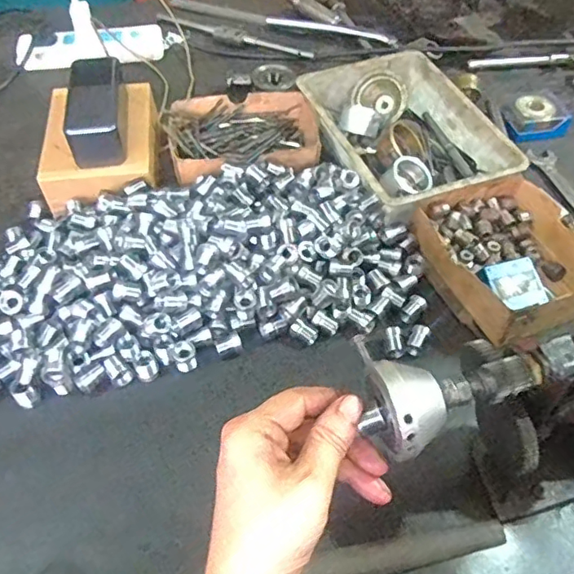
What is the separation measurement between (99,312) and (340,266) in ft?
0.748

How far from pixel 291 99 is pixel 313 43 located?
8.08 inches

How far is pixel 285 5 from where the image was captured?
928mm

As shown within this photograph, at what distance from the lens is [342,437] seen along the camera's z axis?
11.25 inches

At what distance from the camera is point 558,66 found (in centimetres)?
83.2

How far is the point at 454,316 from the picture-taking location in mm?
547

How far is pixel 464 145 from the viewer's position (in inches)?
26.16

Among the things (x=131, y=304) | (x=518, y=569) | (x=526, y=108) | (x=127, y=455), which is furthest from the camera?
(x=526, y=108)

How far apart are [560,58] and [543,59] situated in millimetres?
25

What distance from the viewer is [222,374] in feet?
1.671

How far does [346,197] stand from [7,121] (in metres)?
0.471

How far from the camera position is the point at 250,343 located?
0.517 m

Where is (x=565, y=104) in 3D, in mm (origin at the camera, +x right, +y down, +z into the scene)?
(381, -249, 763)

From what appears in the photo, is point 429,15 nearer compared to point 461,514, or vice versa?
point 461,514

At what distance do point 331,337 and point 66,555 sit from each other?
0.277 m

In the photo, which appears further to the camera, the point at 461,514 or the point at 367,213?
the point at 367,213

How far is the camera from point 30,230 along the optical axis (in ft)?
1.967

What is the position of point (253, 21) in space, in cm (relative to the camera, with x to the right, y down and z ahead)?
(-5.4, -43.3, 91.1)

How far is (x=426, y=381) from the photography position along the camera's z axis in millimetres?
298

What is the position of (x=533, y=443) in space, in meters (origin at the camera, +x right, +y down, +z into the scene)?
(0.150, 0.095, 0.340)

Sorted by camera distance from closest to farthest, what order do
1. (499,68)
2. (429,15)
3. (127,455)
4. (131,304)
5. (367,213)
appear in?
(127,455) < (131,304) < (367,213) < (499,68) < (429,15)

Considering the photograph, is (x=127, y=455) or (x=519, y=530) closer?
(x=519, y=530)

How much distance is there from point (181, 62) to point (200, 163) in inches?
11.90
